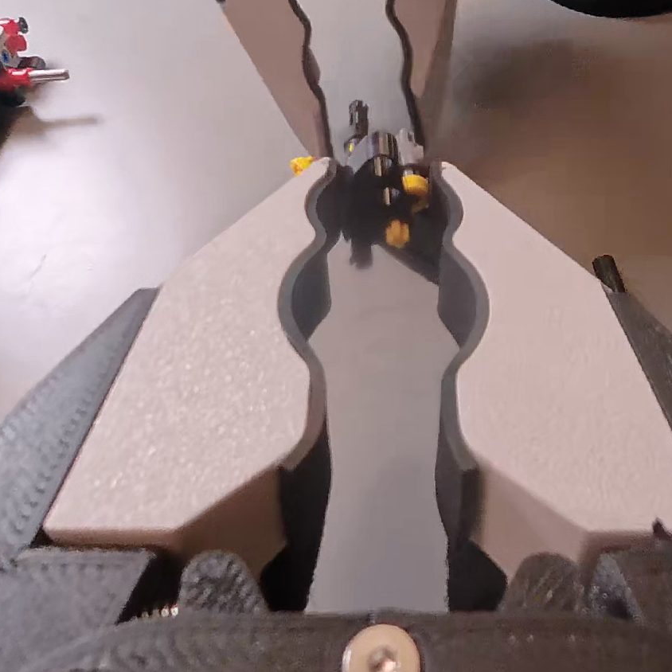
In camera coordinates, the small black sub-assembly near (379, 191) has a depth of 13.6 cm.
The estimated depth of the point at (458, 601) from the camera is 16.3 cm.
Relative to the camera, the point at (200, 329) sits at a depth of 9.1 cm.
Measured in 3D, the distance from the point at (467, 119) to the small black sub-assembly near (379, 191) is 13.1 cm.
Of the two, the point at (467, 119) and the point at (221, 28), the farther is the point at (221, 28).
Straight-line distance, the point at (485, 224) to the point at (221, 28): 24.6 cm.
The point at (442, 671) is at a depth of 5.5 cm.
